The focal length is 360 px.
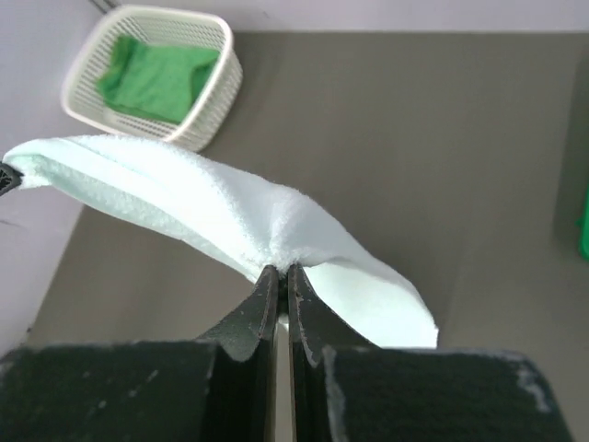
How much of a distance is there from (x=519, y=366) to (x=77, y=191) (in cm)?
22.8

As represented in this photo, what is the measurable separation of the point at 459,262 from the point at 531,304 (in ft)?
0.274

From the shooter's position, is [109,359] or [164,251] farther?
[164,251]

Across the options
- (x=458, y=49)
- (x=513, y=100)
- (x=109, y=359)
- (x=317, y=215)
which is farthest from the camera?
(x=458, y=49)

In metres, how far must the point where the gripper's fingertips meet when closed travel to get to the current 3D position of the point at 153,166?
0.097

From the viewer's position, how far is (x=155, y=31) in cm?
69.9

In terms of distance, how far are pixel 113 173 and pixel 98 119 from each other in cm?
63.8

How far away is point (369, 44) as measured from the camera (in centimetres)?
55.7

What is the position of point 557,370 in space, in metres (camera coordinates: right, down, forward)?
(0.269, 0.150, 0.365)

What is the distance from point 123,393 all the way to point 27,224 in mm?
828

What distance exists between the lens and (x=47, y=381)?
0.031 m

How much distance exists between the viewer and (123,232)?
0.643 meters

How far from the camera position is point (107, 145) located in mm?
201

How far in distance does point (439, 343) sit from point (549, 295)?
12.8 cm

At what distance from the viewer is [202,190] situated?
0.582ft

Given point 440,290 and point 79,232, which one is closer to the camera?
point 440,290

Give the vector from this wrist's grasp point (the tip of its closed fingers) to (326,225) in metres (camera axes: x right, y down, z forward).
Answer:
(0.019, -0.020, 0.029)

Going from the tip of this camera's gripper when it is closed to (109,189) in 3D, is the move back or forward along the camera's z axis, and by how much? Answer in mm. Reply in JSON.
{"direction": "forward", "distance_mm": 49}

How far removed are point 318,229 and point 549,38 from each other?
1.611 feet

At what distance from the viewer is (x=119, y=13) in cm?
69.5

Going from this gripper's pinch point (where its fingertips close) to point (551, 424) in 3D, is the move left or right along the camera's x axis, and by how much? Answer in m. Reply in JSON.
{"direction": "right", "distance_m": 0.026}

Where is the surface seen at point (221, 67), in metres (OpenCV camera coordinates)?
(-0.111, -0.238, 0.545)

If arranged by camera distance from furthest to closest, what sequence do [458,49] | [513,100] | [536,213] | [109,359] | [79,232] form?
[79,232], [458,49], [513,100], [536,213], [109,359]

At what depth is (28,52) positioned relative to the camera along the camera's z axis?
0.628 m

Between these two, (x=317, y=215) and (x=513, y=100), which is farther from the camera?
(x=513, y=100)

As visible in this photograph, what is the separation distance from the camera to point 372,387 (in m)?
0.032

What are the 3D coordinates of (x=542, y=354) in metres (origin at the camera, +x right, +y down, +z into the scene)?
(0.260, 0.137, 0.373)
